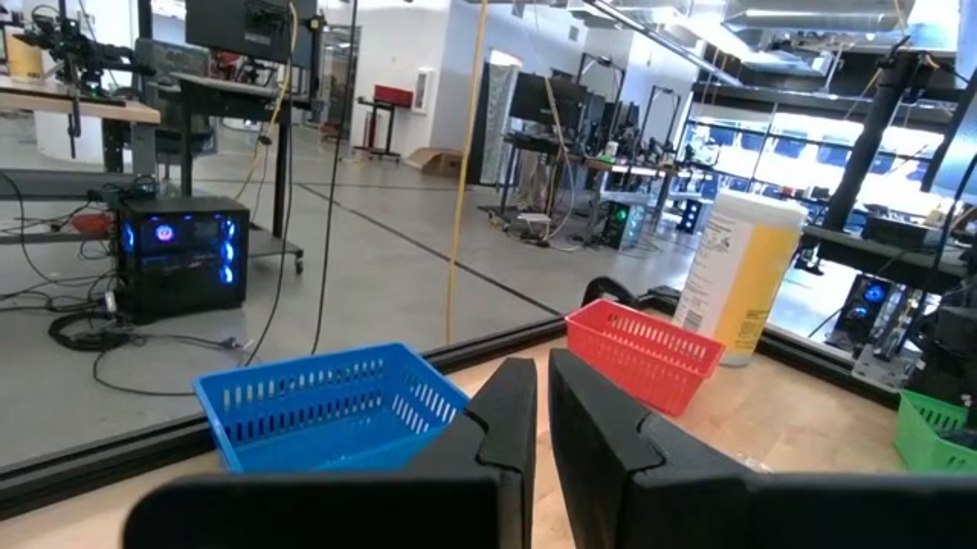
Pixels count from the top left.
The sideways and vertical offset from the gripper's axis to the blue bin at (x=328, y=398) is 0.133 meters to the left and 0.154 meters down.
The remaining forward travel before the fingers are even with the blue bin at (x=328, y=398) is 0.218 meters.
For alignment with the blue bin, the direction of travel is left.
